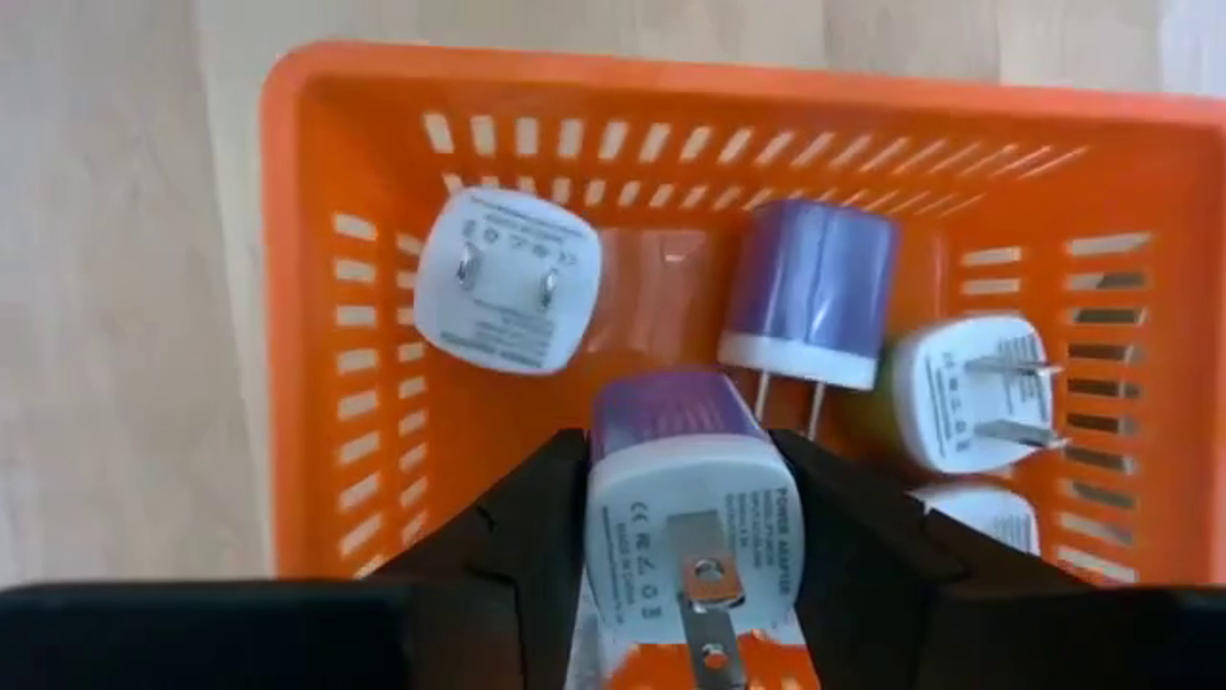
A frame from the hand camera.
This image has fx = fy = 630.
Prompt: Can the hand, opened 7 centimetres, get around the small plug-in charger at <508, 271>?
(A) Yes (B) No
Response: (A)

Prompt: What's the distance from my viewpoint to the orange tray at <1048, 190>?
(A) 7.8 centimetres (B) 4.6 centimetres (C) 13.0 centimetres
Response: (C)

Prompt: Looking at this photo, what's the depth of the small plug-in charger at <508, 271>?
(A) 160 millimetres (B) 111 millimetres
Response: (B)

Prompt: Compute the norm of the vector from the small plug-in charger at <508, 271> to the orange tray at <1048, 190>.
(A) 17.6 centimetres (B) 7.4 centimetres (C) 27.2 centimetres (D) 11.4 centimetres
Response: (D)

